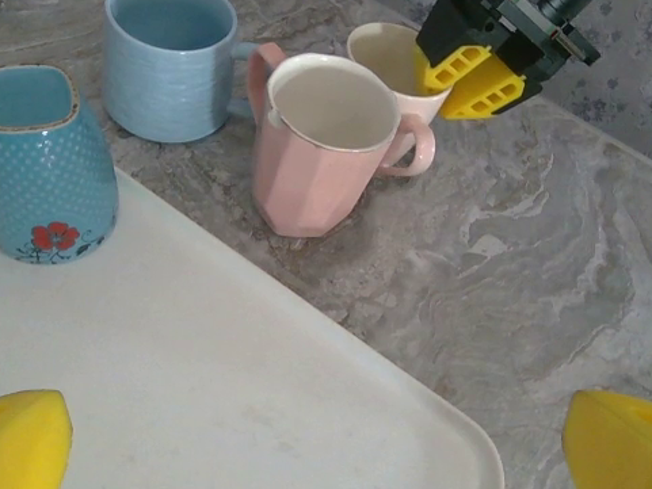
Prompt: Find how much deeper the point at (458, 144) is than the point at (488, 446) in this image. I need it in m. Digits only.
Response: 0.163

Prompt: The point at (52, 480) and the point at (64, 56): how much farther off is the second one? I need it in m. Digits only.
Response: 0.337

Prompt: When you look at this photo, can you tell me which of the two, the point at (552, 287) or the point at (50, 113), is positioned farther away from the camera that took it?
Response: point at (552, 287)

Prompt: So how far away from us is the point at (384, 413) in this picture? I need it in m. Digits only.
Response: 0.335

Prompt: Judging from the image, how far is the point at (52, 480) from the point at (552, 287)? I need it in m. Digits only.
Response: 0.413

